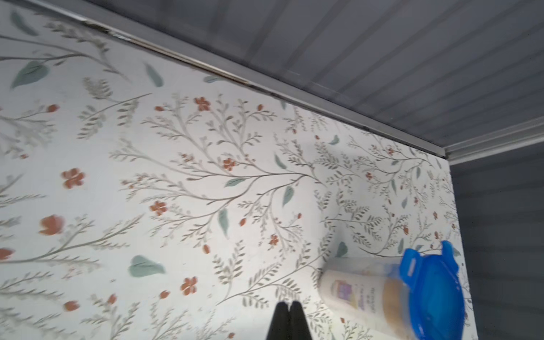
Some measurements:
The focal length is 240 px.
Camera-to-spot at pixel (497, 187) range (centimeters)? A rough figure will do. -> 54 cm.
Camera-to-spot at pixel (418, 91) range (centimeters)? A rough figure will do. -> 41 cm.
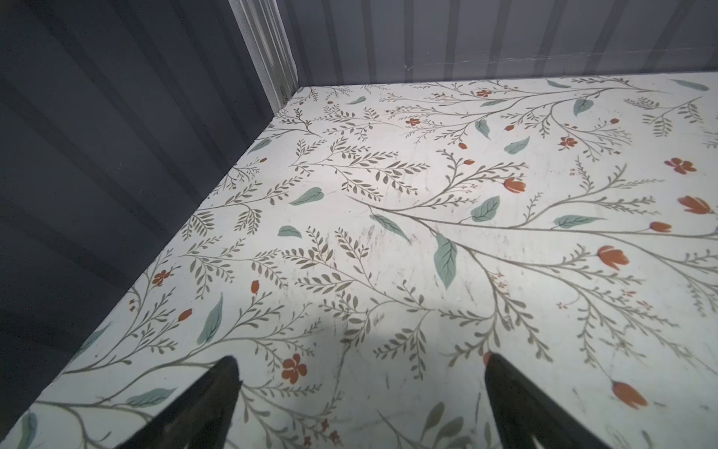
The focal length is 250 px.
Camera-to-spot at pixel (180, 20) range (centimeters)? A rough figure will do. -> 29 cm.
Camera-to-spot at pixel (357, 406) range (centimeters)? A rough figure will do. -> 13 cm.
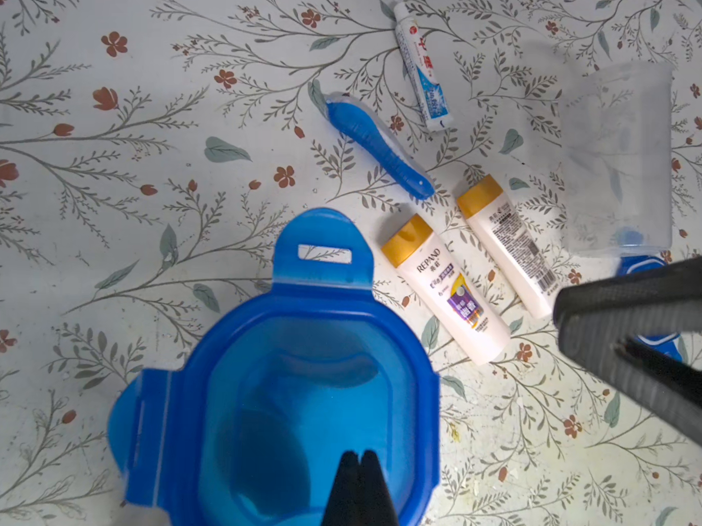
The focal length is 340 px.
Camera-to-spot at pixel (661, 492) range (centimeters)? A rough figure will do. -> 31 cm.
Camera-to-spot at pixel (271, 44) range (centimeters)? A rough figure will do. -> 28 cm.
